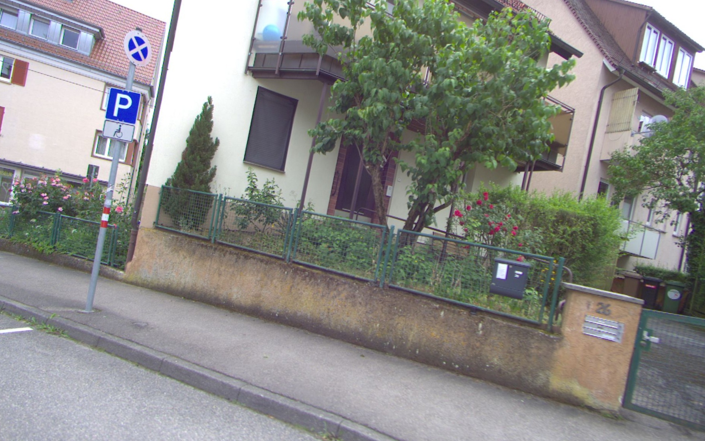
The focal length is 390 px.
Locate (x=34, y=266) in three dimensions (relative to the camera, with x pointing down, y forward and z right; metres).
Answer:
(0.89, 7.78, -6.44)

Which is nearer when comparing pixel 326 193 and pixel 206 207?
pixel 206 207

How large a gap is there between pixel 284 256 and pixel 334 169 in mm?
3311

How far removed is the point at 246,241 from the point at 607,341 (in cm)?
518

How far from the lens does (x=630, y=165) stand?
40.6 ft

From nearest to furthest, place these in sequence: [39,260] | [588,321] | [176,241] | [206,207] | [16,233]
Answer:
[588,321]
[176,241]
[206,207]
[39,260]
[16,233]

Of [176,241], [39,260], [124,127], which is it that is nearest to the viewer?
[124,127]

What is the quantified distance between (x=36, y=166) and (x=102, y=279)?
72.5 feet

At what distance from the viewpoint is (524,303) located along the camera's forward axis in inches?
200

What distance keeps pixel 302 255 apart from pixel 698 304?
461 inches

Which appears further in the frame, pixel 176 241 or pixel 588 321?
pixel 176 241

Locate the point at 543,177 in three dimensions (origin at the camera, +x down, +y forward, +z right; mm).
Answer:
(-1633, 16044, 7614)

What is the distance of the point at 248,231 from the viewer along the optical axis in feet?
25.5

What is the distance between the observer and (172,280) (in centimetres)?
655

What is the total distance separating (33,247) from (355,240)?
739cm

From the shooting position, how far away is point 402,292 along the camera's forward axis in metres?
5.16

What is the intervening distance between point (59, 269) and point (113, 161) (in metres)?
20.5

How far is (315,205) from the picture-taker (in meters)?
8.54

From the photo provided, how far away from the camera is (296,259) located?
5.84 m

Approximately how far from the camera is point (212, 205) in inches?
290

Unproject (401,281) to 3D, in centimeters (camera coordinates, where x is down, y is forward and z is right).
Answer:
(82, 546, 68)

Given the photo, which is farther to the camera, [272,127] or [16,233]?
[16,233]

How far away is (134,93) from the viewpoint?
5.18 metres
